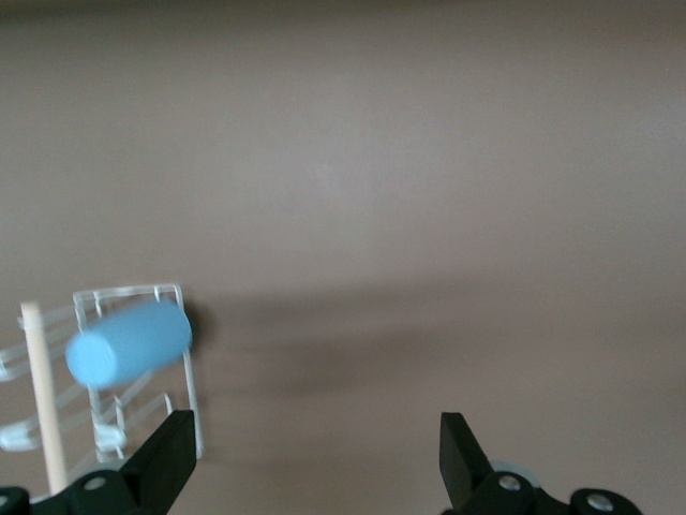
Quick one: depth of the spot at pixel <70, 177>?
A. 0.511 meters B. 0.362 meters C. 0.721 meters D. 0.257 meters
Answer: A. 0.511 meters
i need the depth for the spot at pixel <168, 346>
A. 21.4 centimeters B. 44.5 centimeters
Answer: B. 44.5 centimeters
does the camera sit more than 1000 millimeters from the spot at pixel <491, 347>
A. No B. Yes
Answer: A. No
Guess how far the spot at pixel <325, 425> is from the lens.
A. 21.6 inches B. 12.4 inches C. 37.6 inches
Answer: A. 21.6 inches
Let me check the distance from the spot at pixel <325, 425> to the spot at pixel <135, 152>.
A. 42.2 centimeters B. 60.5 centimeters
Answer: A. 42.2 centimeters
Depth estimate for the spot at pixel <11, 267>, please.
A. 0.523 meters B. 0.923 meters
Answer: A. 0.523 meters
